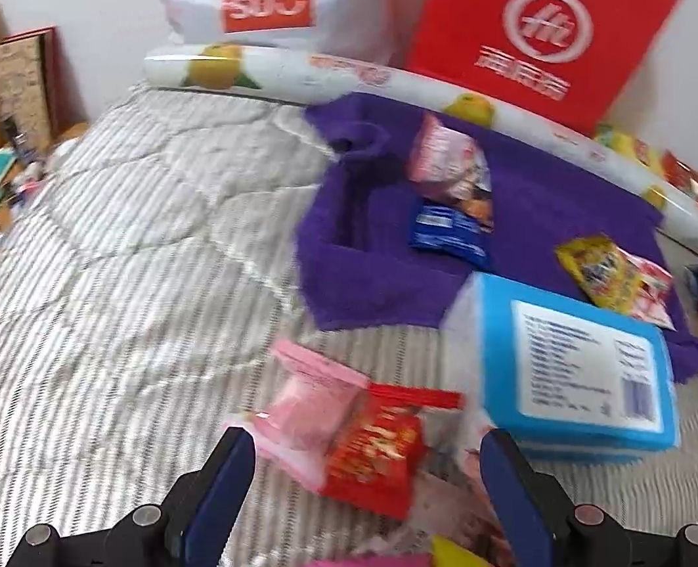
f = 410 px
Depth estimate for the spot at pixel [392, 107], please.
[A] 53.4 centimeters
[B] 35.1 centimeters

[B]

Roughly how far is the spot at pixel [60, 265] from the spot at pixel [101, 177] in the actual scene?
[A] 9.2 centimeters
[B] 19.8 centimeters
[C] 29.2 centimeters
[D] 13.5 centimeters

[A]

please estimate depth for the spot at pixel [225, 177]
[A] 143.4 centimeters
[B] 30.6 centimeters
[C] 14.1 centimeters
[D] 66.3 centimeters

[B]

Check whether the distance from the camera to the spot at pixel [626, 432] is below 9 centimeters.
[A] No
[B] Yes

[A]

Which is more close to camera, the spot at pixel [101, 177] or the spot at pixel [60, 265]?
[A] the spot at pixel [60, 265]
[B] the spot at pixel [101, 177]

[A]

Is the gap between the camera and the spot at pixel [245, 370] smaller than 28 centimeters?
[A] No
[B] Yes

[B]

what is distance of the spot at pixel [597, 367] to the camera
[A] 19.2 centimeters
[B] 32.0 centimeters

[A]

